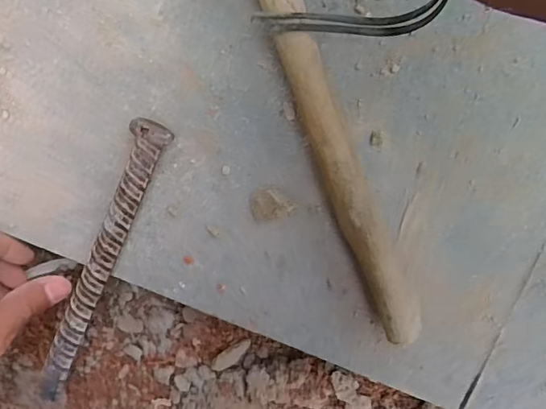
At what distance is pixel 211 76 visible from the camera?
314 millimetres

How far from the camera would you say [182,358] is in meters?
0.38

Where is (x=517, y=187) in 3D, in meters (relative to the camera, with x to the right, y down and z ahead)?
(0.169, -0.012, 0.341)

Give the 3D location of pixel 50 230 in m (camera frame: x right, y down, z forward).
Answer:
(-0.143, 0.017, 0.317)

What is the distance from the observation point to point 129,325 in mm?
377

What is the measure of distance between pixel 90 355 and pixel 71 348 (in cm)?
5.9

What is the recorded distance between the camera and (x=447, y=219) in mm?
343

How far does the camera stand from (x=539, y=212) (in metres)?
0.35

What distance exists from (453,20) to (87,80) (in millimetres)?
240

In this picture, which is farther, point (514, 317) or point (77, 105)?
point (514, 317)

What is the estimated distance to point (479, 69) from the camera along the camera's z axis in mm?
329

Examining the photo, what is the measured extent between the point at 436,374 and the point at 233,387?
0.16 metres

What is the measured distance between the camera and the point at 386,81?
0.33 metres

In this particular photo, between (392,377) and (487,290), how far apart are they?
0.09 meters

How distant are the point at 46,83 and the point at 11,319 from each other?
14.4 cm

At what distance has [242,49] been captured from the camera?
0.31 metres

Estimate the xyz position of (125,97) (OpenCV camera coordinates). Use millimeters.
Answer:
(-93, -68, 312)

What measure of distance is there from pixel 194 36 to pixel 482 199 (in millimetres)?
222

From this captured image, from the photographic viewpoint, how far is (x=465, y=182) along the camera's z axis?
33.8 cm
